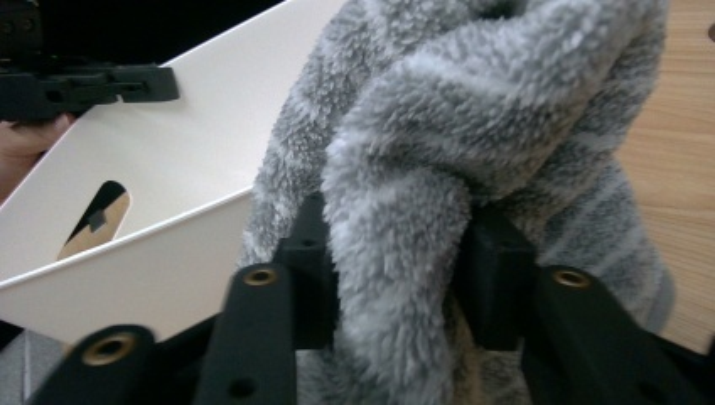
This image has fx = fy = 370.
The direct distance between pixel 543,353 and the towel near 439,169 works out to 4.0 cm.
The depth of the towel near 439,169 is 7.9 cm.
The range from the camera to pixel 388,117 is 7.4 cm.
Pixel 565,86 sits 6.6 cm from the camera.
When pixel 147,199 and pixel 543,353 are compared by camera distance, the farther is pixel 147,199.
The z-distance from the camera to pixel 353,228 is 7.5 cm.
